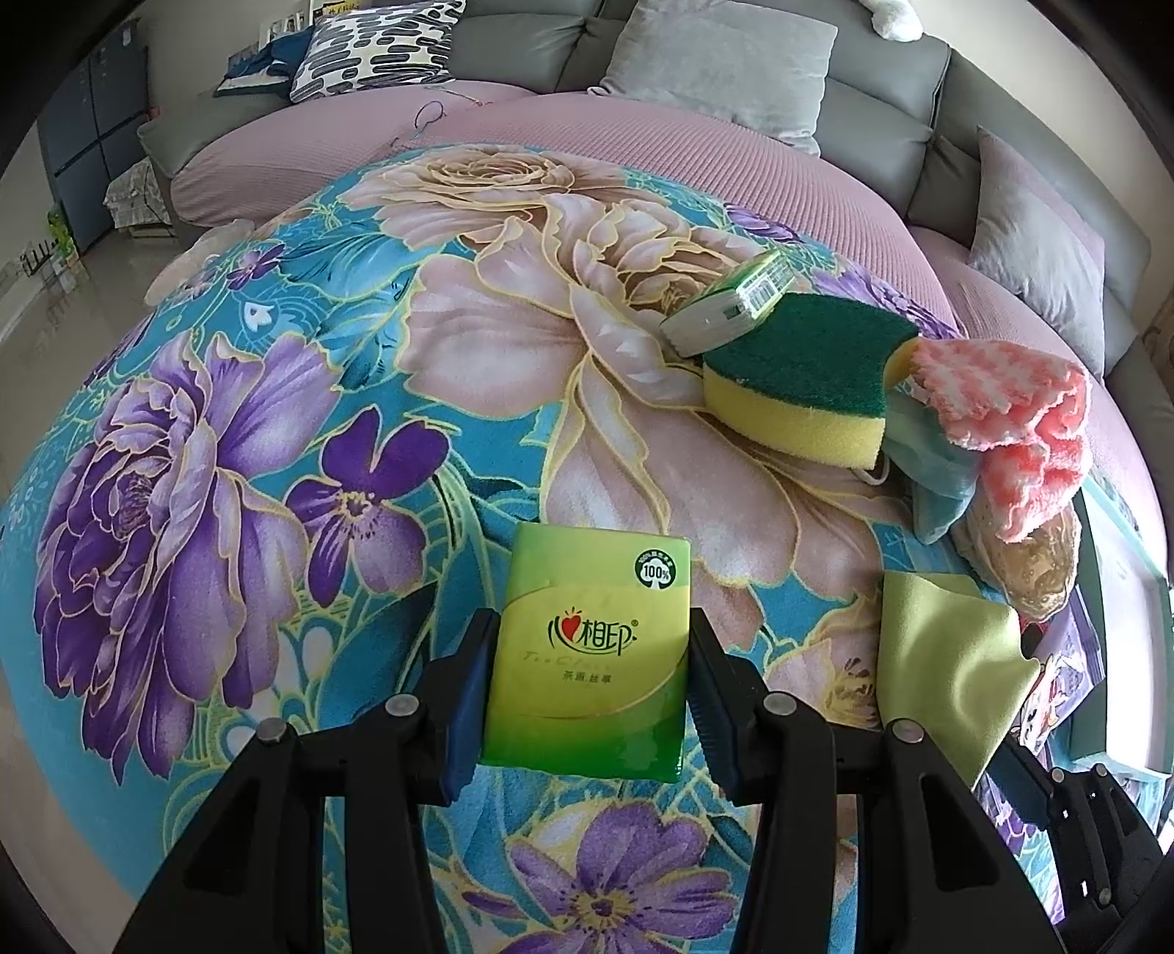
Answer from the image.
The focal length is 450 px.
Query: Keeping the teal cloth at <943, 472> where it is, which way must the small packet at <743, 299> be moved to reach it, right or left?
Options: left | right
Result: right
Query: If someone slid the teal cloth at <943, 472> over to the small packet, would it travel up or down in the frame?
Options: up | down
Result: up
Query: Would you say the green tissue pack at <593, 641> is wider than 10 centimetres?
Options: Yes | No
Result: No
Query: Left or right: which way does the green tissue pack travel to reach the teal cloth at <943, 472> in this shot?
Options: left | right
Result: right
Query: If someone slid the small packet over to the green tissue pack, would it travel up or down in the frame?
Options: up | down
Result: down
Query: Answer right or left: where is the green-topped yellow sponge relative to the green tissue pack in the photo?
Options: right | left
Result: right
